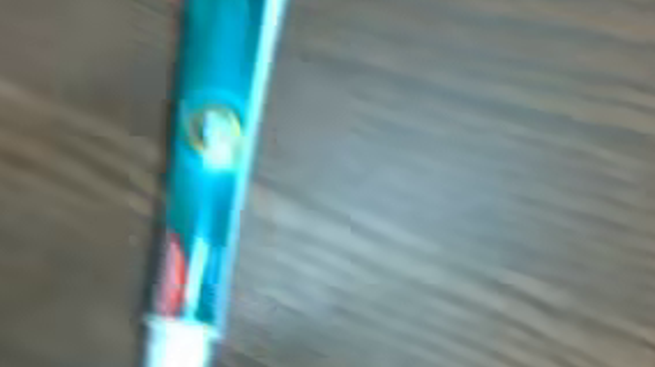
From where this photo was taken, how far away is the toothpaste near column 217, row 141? Roughly 8.8 inches from the viewpoint.
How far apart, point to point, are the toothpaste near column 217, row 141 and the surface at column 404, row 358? I'd say 3.6 inches.
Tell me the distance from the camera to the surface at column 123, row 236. Somewhere near 8.9 inches.
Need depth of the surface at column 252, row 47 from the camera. About 9.1 inches from the camera.
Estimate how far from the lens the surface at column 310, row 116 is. The depth is 9.5 inches.
